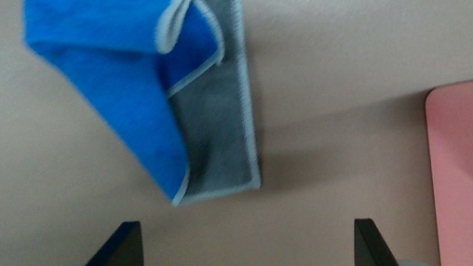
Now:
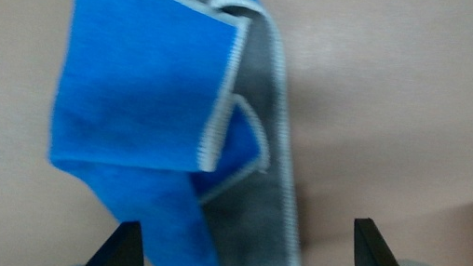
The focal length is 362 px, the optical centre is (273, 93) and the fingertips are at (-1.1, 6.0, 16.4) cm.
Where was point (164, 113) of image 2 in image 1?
[127, 6]
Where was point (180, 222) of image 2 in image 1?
[147, 107]
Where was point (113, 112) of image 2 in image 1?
[79, 2]
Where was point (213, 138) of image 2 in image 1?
[171, 25]
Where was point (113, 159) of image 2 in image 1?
[81, 40]
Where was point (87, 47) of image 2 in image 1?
out of view
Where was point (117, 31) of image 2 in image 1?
out of view
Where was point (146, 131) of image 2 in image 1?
[110, 19]
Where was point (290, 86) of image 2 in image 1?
out of view
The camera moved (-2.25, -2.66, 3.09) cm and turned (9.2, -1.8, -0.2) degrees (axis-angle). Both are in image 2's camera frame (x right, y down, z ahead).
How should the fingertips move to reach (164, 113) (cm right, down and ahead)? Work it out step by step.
In image 1: (127, 6)
Lens distortion: small
Without the rotation = (127, 6) rotated by (-9.2, 1.8, 0.2) degrees = (144, 66)
Shift in y = 66 - 113 = -47 px
Pixels from centre = 66 - 93 = -27 px
Depth = (focal length × move down - pixels from centre × move ahead) / shift = (362 × (-2.66) - (-27) × 3.09) / (-47) = (-962.92 - (-83.43)) / (-47) = -879.49 / (-47) = 18.7 cm
Right of the camera = (x - centre x) × depth / focal length = (164 - 273) × 18.7 / 362 = -5.6 cm
Down from the camera = (y - centre y) × depth / focal length = (113 - 93) × 18.7 / 362 = 1.0 cm
From the fingertips = (right, down, depth) - fingertips = (-5.6, 1.0, 18.7) - (-1.1, 6.0, 16.4) = (-4.5, -5.0, 2.3) cm
Would the fingertips close on that exact spot? no
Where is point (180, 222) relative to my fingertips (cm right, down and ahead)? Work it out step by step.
In image 1: (147, 107)
Lens distortion: small
Without the rotation = (147, 107) rotated by (-9.2, 1.8, 0.2) degrees = (157, 165)
Shift in y = 165 - 222 = -57 px
Pixels from centre = 165 - 93 = 72 px
Depth = (focal length × move down - pixels from centre × move ahead) / shift = (362 × (-2.66) - 72 × 3.09) / (-57) = (-962.92 - 222.48) / (-57) = -1185.4 / (-57) = 20.8 cm
Right of the camera = (x - centre x) × depth / focal length = (180 - 273) × 20.8 / 362 = -5.3 cm
Down from the camera = (y - centre y) × depth / focal length = (222 - 93) × 20.8 / 362 = 7.4 cm
From the fingertips = (right, down, depth) - fingertips = (-5.3, 7.4, 20.8) - (-1.1, 6.0, 16.4) = (-4.2, 1.4, 4.4) cm
Would the fingertips close on that exact spot? no
